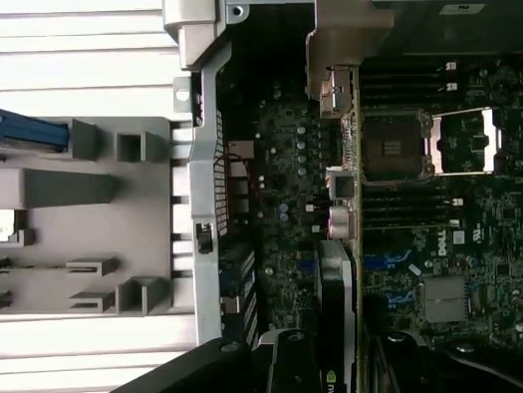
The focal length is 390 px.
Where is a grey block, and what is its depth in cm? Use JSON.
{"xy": [23, 188], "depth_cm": 27.3}
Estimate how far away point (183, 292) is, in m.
0.420
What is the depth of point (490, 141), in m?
0.357
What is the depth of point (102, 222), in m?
0.411
